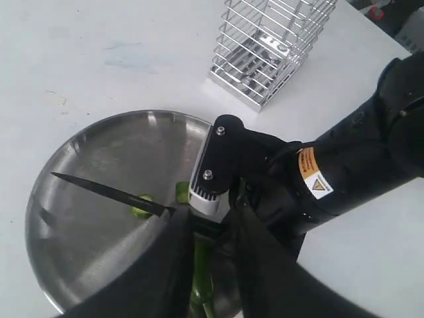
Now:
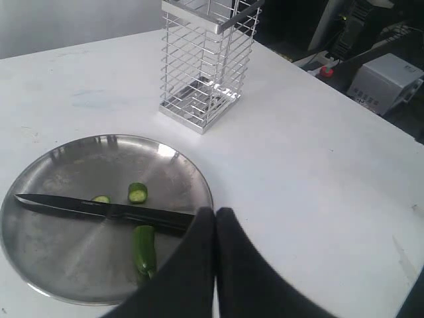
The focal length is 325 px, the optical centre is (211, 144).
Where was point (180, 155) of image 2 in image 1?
hidden
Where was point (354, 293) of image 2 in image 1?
out of view
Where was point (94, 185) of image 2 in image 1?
[135, 177]
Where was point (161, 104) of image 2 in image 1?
[211, 68]
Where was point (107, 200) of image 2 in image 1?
[152, 200]
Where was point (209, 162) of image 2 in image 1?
hidden
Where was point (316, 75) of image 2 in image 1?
[364, 16]
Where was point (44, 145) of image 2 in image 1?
[75, 118]
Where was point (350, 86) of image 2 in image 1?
[400, 32]
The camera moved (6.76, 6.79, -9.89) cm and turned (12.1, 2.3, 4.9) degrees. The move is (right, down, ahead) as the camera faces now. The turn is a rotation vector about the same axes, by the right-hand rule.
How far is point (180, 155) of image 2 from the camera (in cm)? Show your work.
Same point in image 1: hidden, so can't triangulate
Depth by eye ≈ 51.9 cm
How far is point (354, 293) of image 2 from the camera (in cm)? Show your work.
Same point in image 1: out of view, so can't triangulate
Depth by eye ≈ 40.0 cm
